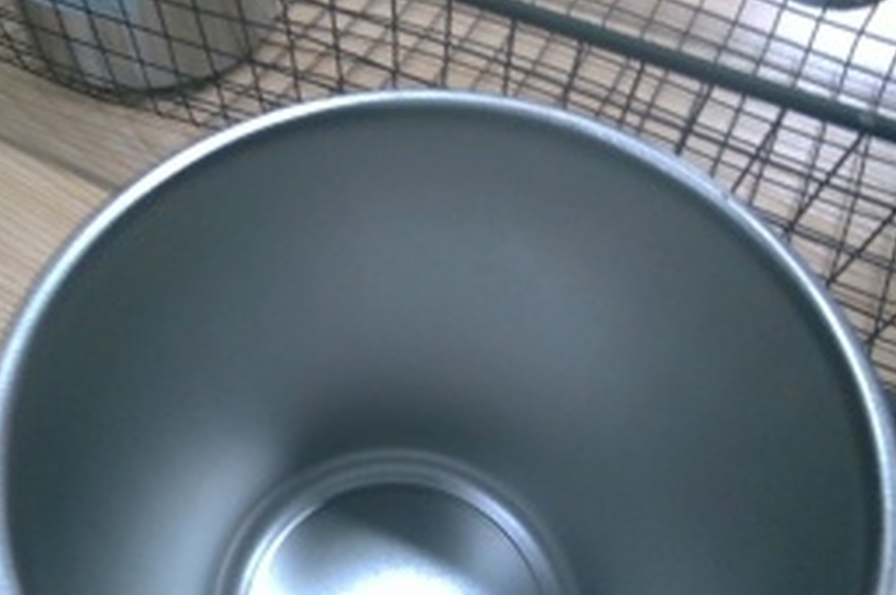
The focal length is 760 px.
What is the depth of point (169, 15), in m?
0.222
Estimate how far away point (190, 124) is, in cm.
24.0
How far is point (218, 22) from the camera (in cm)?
23.4
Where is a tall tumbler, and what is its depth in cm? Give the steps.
Position in the image: (148, 8)
Endpoints: (26, 14), (274, 14)
Size in pixels = 274 - 26 = 248 px
Actual size ~ 7.8 cm
Depth = focal length * actual size / size in pixels = 760 * 7.8 / 248 = 23.9 cm
